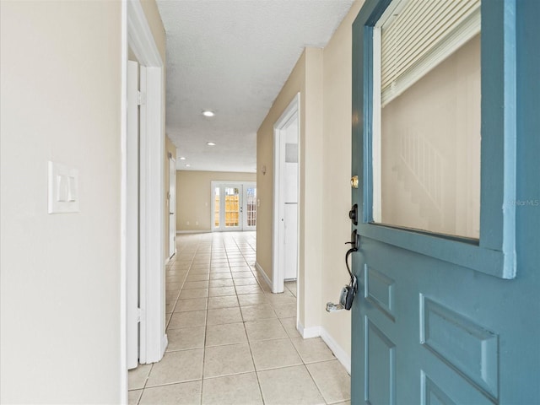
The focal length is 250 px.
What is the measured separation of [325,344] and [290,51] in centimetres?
231

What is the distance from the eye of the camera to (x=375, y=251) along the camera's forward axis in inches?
38.9

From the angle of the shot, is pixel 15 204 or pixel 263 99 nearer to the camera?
pixel 15 204

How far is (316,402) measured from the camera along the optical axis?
4.49 feet

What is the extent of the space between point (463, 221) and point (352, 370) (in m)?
0.85

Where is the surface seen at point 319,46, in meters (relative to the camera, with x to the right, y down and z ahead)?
(0.39, -1.22, 2.00)

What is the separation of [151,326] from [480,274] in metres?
1.81

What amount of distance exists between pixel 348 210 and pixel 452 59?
37.8 inches

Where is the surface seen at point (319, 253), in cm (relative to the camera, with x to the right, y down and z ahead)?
(40, 41, 204)

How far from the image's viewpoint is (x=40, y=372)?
1.92 ft

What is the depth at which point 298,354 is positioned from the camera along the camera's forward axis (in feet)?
5.94

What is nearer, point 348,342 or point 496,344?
point 496,344

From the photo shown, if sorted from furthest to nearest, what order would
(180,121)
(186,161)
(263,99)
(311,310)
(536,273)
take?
(186,161), (180,121), (263,99), (311,310), (536,273)

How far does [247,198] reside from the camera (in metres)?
9.79

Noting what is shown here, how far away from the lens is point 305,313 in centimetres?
204

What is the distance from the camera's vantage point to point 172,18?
5.46ft

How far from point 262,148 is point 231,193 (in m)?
6.07

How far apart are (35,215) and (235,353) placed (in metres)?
1.66

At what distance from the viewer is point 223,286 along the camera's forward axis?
3318mm

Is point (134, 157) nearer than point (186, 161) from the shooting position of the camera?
Yes

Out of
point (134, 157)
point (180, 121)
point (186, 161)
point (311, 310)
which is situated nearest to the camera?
point (134, 157)

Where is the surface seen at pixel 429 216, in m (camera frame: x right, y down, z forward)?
(0.57, 0.05, 0.91)

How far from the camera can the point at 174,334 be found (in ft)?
6.82
